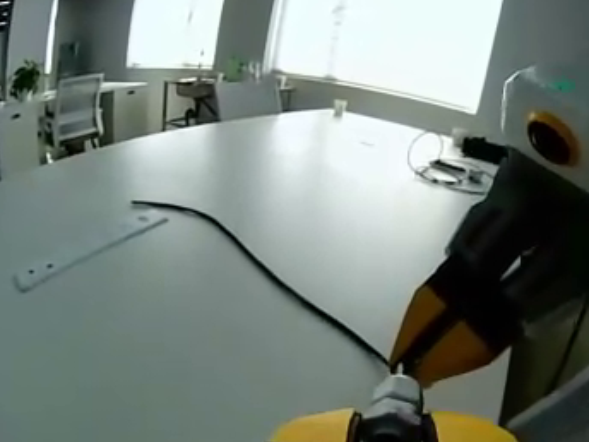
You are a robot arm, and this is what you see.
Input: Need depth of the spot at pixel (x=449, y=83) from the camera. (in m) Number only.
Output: 2.145
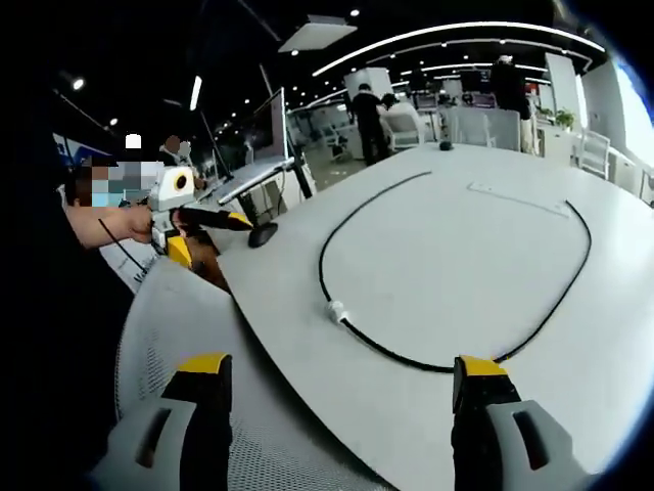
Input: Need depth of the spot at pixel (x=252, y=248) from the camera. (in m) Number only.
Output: 0.528
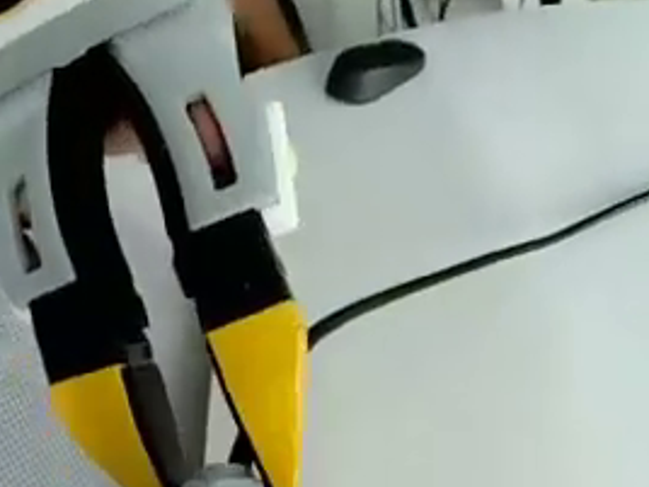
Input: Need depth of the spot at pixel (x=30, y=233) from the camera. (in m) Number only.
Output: 0.119
